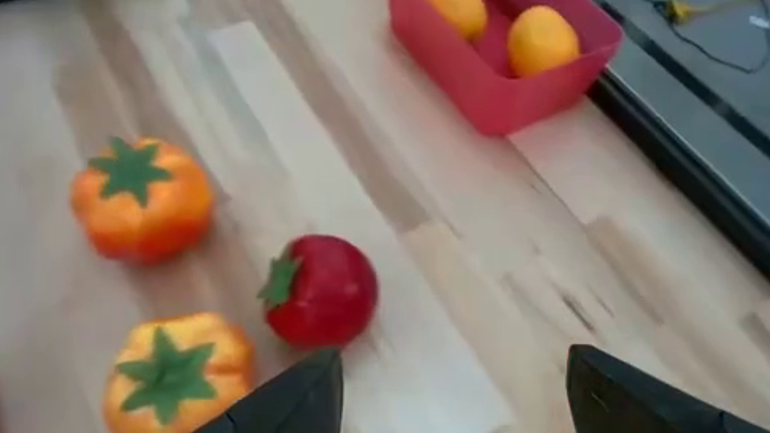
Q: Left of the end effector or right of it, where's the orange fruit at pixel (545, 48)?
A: right
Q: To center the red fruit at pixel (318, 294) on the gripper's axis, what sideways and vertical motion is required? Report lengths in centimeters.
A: left: 6.1 centimeters, then down: 4.7 centimeters
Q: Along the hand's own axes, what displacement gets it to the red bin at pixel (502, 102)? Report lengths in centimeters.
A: right: 5.8 centimeters, then up: 5.0 centimeters, then forward: 31.8 centimeters
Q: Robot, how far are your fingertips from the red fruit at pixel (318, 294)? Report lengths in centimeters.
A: 18.3 centimeters
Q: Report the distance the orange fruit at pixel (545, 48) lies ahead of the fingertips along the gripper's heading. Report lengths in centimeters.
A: 35.8 centimeters
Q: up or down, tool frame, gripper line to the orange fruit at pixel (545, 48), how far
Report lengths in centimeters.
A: up: 9.0 centimeters
